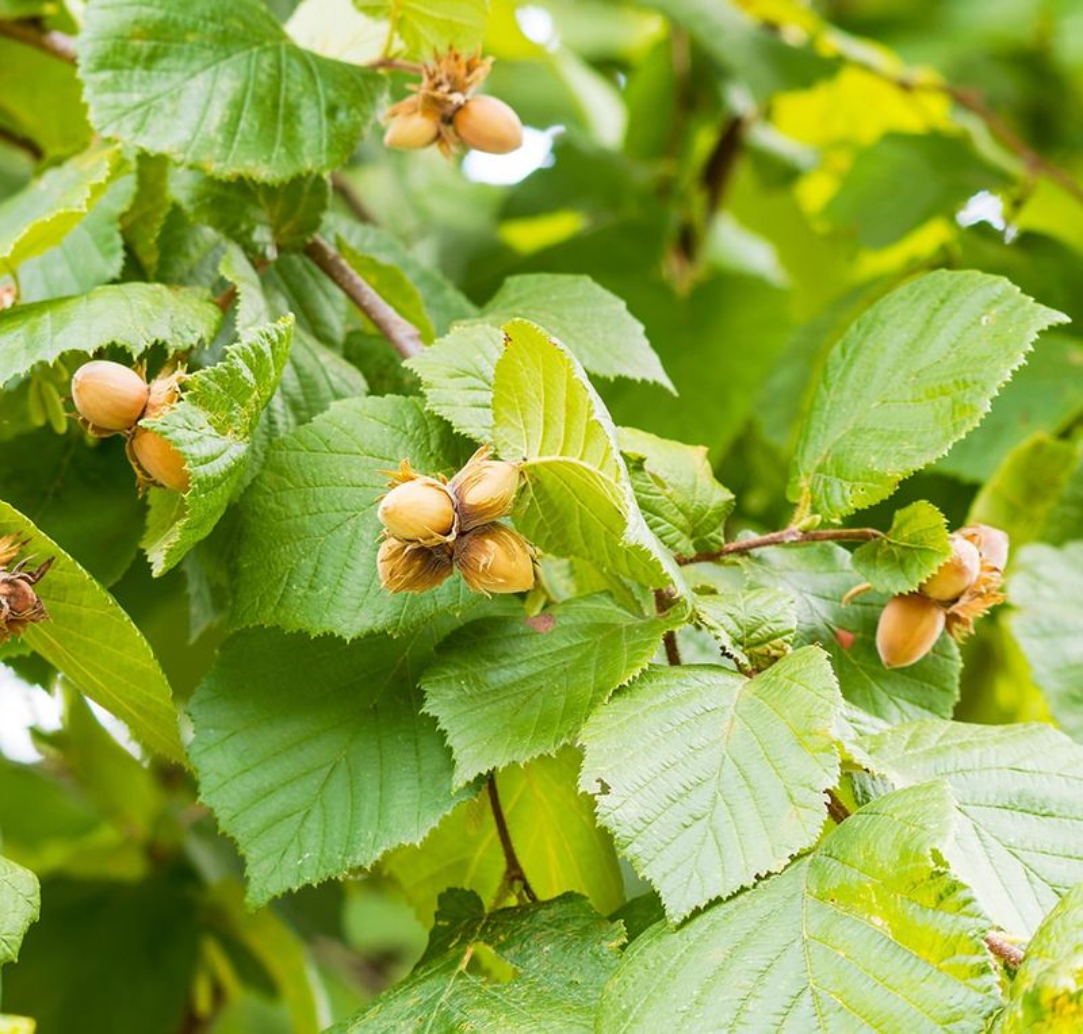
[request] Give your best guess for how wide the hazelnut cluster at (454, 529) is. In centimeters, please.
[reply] 3.1
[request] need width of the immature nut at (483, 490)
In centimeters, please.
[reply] 1.5
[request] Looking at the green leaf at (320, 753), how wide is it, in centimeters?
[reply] 6.8
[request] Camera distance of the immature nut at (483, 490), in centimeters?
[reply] 47.4
